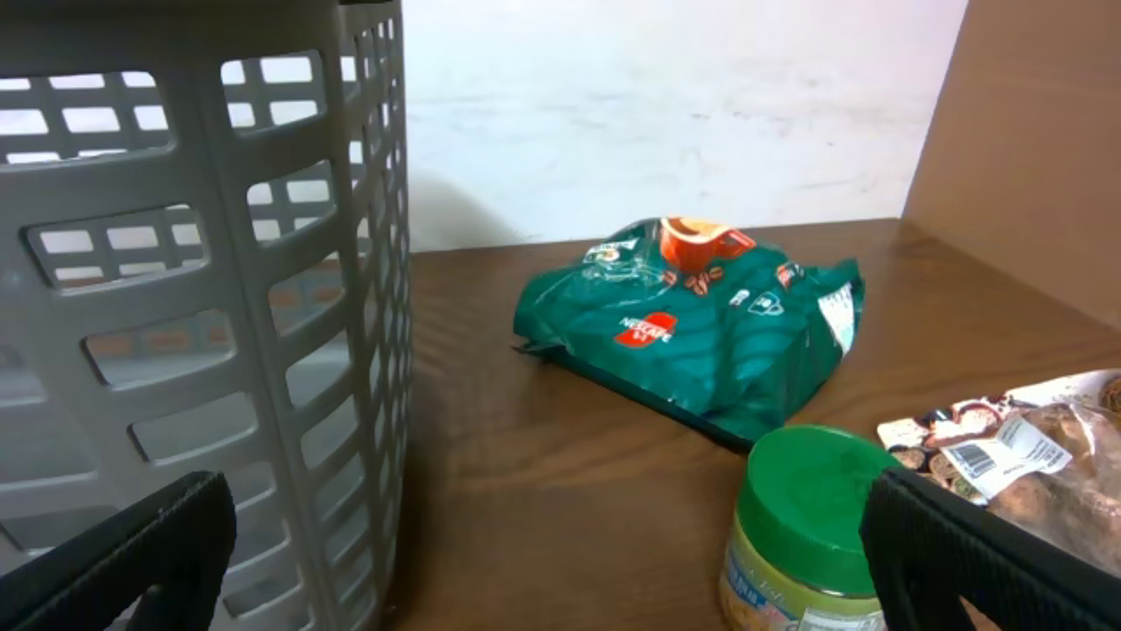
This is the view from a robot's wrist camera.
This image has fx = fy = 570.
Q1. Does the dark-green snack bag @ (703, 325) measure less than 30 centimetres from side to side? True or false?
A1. true

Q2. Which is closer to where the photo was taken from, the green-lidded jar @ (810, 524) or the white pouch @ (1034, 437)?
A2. the green-lidded jar

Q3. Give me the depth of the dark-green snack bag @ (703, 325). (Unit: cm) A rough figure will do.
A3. approx. 36 centimetres

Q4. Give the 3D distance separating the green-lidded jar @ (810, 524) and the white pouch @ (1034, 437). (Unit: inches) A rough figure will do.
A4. approx. 8 inches

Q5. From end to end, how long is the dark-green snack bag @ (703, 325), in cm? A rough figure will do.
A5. approx. 19 centimetres

